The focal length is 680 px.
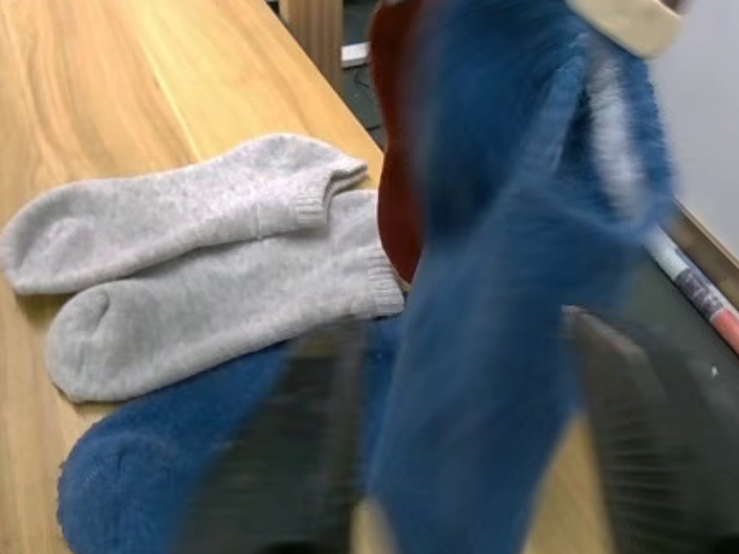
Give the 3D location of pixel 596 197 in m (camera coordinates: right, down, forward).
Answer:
(0.040, -0.014, 0.116)

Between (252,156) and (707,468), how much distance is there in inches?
14.22

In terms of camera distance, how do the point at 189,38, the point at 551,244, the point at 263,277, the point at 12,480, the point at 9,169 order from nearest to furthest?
the point at 551,244 < the point at 12,480 < the point at 263,277 < the point at 9,169 < the point at 189,38

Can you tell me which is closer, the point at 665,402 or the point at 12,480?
the point at 665,402

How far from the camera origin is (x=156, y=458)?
0.268 m

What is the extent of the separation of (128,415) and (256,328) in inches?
2.51

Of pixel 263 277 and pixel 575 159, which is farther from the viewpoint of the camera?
pixel 263 277

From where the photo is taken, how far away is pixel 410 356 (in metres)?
0.158

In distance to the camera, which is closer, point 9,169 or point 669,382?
point 669,382

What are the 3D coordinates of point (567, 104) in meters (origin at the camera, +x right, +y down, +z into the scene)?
(0.036, -0.032, 0.121)

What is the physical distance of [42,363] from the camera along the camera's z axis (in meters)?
0.312

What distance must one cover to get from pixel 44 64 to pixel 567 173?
1.540 ft

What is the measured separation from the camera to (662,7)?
0.387ft

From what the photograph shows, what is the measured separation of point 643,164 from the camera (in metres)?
0.116

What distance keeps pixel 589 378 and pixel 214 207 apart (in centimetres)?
30.1

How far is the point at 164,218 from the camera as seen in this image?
36.3 cm

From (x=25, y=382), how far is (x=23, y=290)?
45mm

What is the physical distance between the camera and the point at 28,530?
262mm

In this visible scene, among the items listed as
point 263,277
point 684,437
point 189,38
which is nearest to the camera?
point 684,437

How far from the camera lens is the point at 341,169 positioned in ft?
1.257

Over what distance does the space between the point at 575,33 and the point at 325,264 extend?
0.743 feet

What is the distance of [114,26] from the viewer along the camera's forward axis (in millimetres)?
519

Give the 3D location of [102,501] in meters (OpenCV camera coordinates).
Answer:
(-0.099, 0.083, 0.257)
